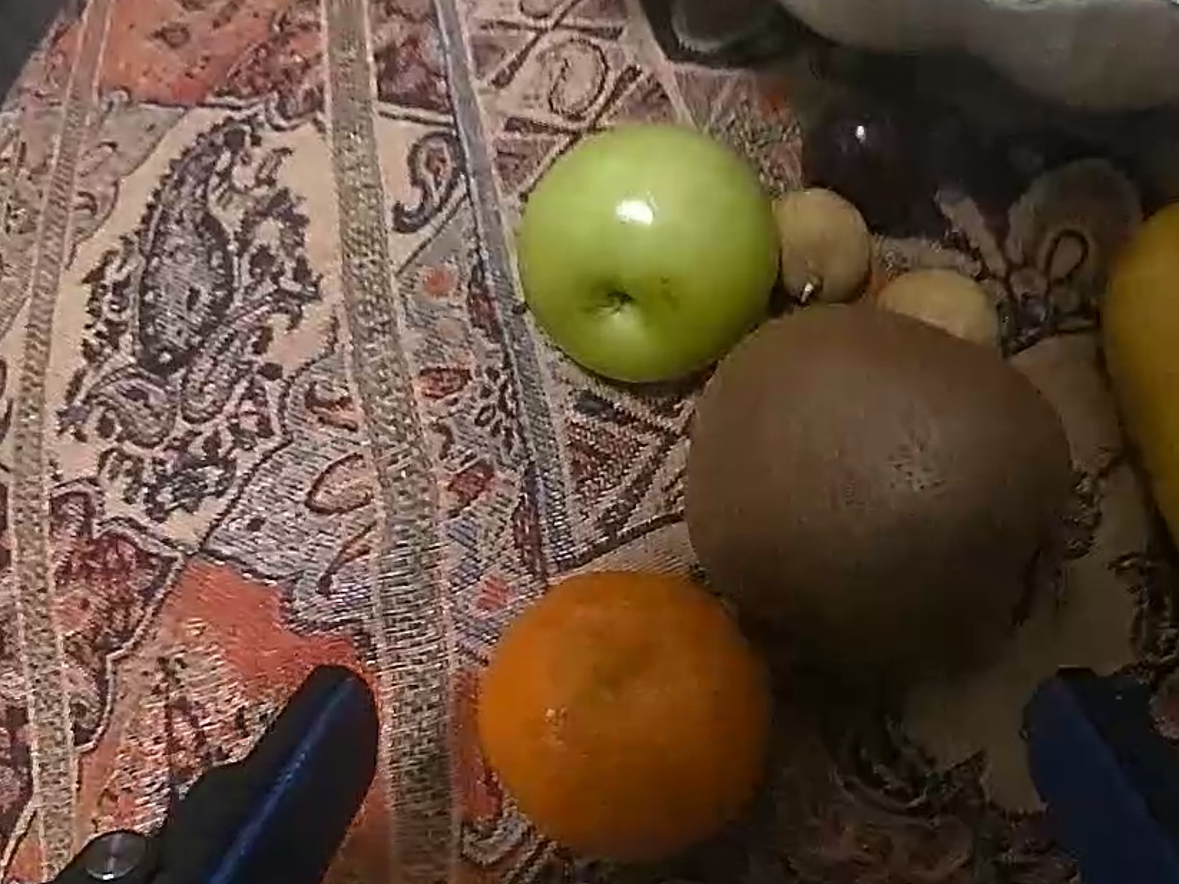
(1) If the image were spun half a turn in its own plane, would the kiwi at [874, 473] lie to the left or right of the green apple at [643, 234]?
a: left
b: right
Solution: a
(2) To close the gap between the green apple at [643, 234] and the kiwi at [874, 473] by moving only the green apple at [643, 234], which way should the arm slide it in the image, right or left?
a: right
b: left
Solution: a
